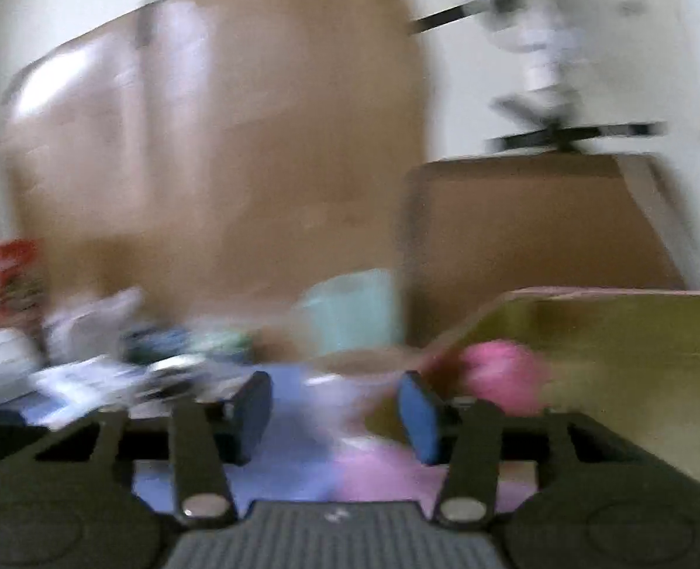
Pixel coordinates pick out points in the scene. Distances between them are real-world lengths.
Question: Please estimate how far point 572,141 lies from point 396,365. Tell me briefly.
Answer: Just about 0.360 meters.

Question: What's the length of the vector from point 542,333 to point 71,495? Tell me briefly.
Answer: Somewhere around 0.437 meters.

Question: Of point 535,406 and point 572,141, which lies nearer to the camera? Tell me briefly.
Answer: I'd say point 535,406.

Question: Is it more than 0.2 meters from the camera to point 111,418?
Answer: No.

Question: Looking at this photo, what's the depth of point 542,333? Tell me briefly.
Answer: The camera is 0.415 meters from point 542,333.

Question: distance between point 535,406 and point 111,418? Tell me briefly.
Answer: Around 0.290 meters, point to point.

